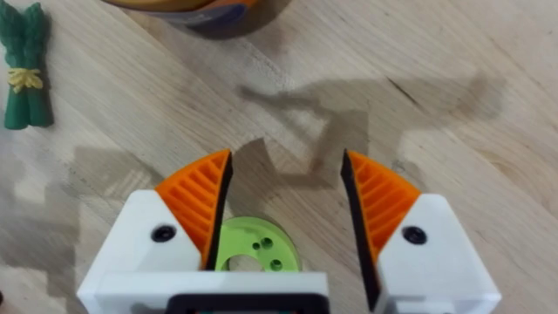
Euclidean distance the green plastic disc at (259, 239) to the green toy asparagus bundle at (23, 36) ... 0.255 meters
